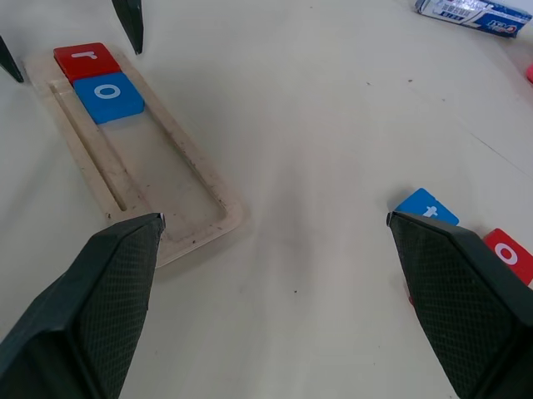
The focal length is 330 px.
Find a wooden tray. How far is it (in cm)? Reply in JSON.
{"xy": [139, 162], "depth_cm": 18.0}
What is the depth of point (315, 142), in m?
0.220
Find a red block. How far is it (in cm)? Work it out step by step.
Position in the image: (89, 60)
Opposite edges: (61, 66), (110, 54)
Size in the image = sqrt((110 - 61)^2 + (66 - 54)^2) = 50 px
Actual size: about 3.0 cm
Distance from the camera = focal length * actual size / size in the image = 330 * 3.0 / 50 = 19.8 cm
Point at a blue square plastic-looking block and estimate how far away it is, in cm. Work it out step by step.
Position in the image: (110, 97)
Opposite edges: (83, 103), (136, 89)
Size in the image = sqrt((136 - 83)^2 + (103 - 89)^2) = 55 px
Actual size: about 3.1 cm
Distance from the camera = focal length * actual size / size in the image = 330 * 3.1 / 55 = 18.6 cm
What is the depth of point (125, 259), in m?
0.074
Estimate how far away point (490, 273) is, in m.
0.063
